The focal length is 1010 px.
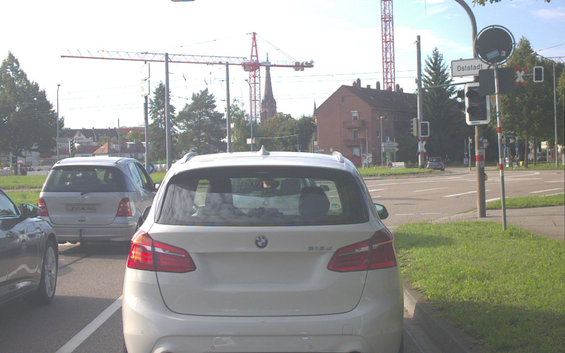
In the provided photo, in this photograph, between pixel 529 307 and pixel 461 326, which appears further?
pixel 529 307

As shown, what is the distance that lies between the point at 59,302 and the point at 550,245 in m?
7.20

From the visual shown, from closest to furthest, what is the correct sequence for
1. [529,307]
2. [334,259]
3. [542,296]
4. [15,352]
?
[334,259] < [15,352] < [529,307] < [542,296]

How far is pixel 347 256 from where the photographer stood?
19.3 ft

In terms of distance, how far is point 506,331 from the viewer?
25.7 feet

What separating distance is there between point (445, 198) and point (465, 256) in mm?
20351

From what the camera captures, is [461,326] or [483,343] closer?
[483,343]

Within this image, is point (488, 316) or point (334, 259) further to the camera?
point (488, 316)

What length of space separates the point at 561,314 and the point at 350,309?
3.05 metres

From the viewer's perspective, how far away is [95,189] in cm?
1556

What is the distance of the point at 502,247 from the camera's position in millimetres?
14415

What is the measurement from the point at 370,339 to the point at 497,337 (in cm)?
210

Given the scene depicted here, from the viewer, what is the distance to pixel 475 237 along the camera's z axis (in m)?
16.1

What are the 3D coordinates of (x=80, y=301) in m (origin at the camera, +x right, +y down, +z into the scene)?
(-2.17, 1.38, 10.92)

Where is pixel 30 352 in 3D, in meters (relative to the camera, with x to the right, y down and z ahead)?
(-1.97, 1.41, 7.96)

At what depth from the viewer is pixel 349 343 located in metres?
5.79

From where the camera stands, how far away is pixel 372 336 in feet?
19.2

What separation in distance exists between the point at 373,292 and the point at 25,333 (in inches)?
165

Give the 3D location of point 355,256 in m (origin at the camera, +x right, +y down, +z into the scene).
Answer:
(0.44, 0.48, 5.87)

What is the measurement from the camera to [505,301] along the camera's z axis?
9.25 m

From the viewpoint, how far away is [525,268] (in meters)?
11.9

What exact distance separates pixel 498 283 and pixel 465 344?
3.30 metres

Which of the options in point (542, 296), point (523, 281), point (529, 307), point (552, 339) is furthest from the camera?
point (523, 281)
